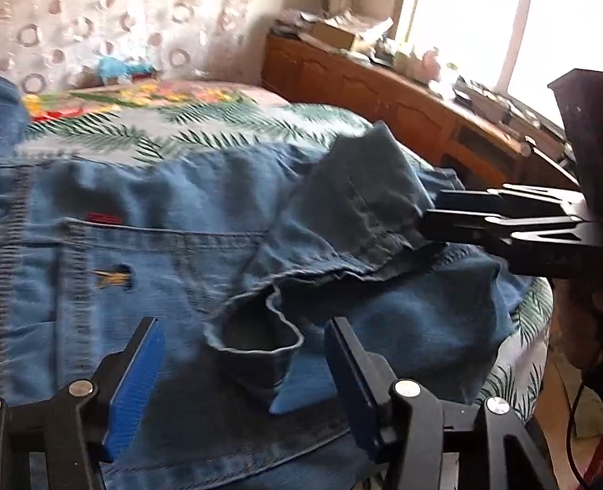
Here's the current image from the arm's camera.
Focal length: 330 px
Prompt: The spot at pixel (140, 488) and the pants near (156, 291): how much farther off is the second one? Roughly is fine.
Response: 69 millimetres

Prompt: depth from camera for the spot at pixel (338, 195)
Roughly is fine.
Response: 218 millimetres

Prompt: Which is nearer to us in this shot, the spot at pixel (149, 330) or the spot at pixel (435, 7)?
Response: The spot at pixel (149, 330)

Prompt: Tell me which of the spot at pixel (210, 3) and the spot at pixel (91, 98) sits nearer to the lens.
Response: The spot at pixel (91, 98)

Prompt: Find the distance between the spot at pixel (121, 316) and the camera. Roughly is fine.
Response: 133 millimetres

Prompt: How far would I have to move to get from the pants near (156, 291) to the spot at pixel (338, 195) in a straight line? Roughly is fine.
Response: 130 millimetres

